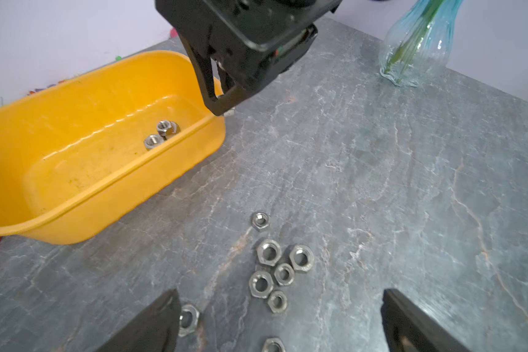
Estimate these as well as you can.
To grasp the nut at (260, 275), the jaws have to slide left.
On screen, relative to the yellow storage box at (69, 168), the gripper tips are lower.
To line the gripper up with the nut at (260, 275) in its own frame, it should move 1.7 centimetres to the left and 7.7 centimetres down.
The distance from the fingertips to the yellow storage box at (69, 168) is 31.5 centimetres.
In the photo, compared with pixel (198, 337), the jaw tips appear higher.
